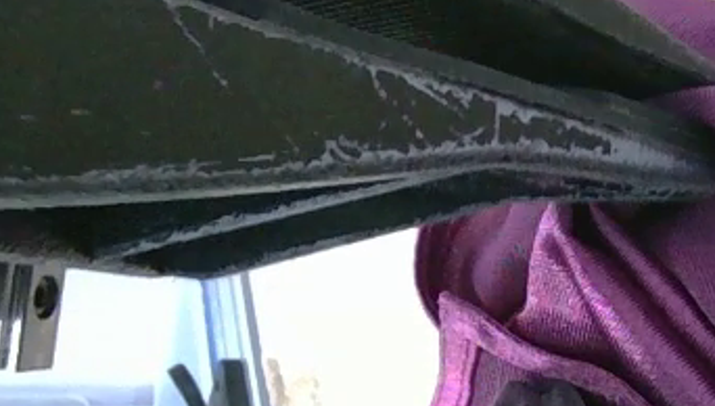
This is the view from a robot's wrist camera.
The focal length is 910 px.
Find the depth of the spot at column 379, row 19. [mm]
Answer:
~95 mm
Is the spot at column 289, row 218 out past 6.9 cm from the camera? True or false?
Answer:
true
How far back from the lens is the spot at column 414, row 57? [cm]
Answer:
~9.1 cm
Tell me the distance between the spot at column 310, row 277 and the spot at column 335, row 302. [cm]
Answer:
~3.3 cm
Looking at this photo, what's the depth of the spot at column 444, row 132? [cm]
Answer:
~9.2 cm
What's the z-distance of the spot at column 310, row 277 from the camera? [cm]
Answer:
~35.2 cm
